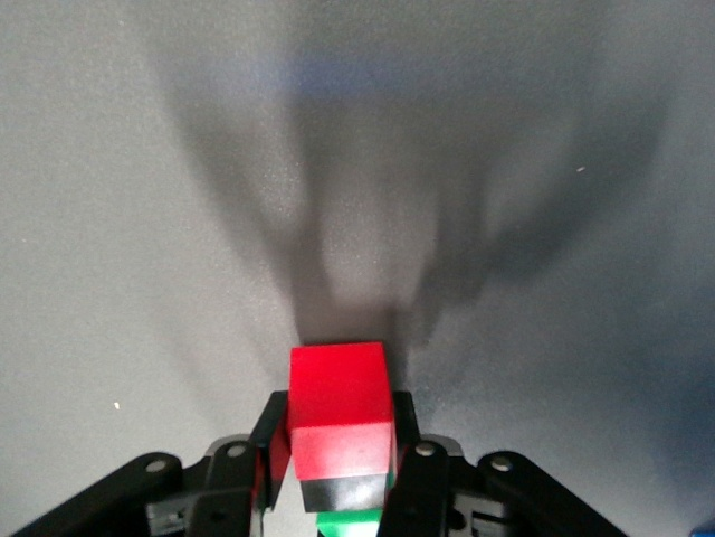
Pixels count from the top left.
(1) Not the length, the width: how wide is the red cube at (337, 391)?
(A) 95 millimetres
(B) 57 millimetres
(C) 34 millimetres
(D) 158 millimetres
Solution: (C)
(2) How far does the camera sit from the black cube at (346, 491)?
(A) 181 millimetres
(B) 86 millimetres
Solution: (A)
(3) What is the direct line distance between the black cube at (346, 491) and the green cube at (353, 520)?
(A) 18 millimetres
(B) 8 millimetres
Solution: (A)
